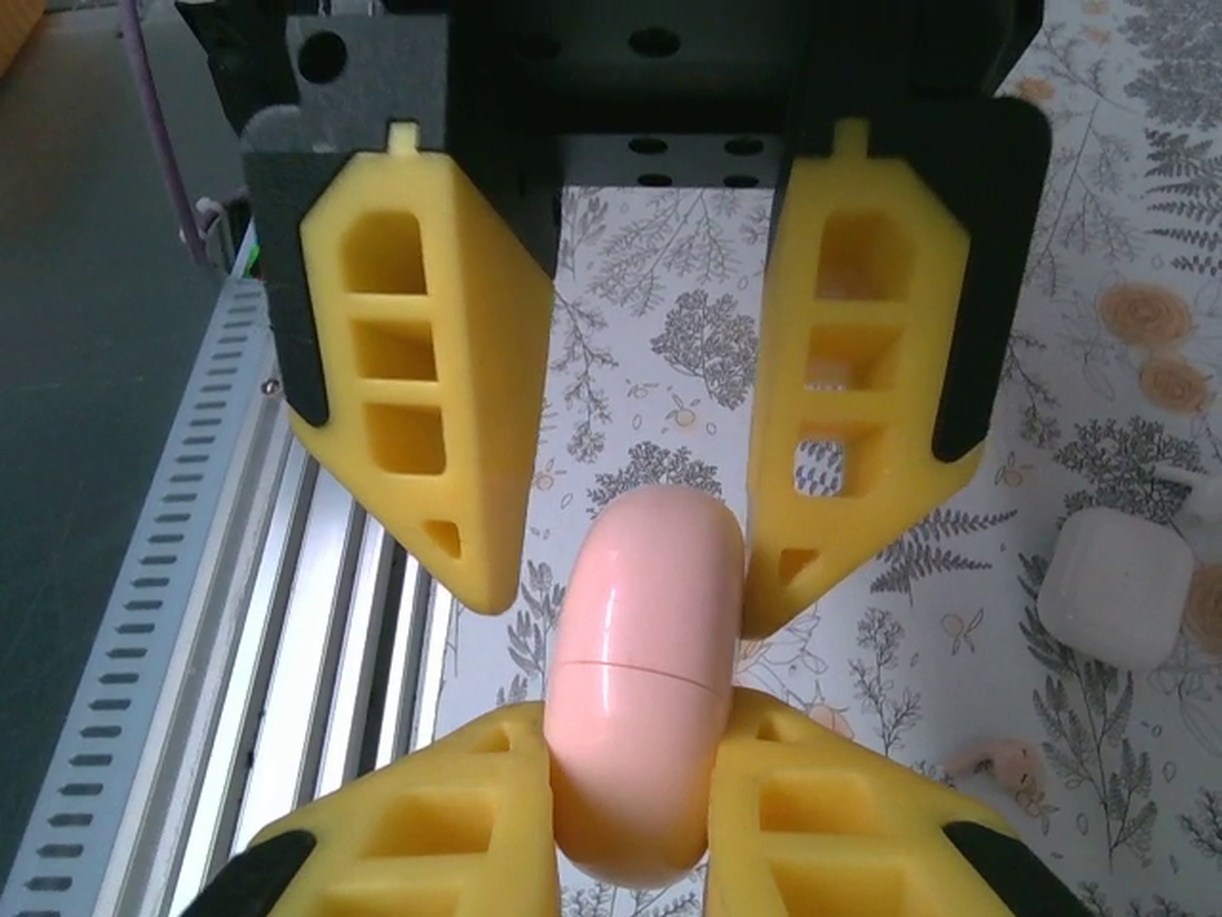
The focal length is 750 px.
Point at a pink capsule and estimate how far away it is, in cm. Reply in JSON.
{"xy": [646, 707], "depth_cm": 7.3}
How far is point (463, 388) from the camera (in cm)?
9.3
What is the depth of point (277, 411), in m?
0.383
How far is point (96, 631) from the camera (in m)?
0.332
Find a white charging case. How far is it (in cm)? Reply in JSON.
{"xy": [1114, 589], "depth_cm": 26.8}
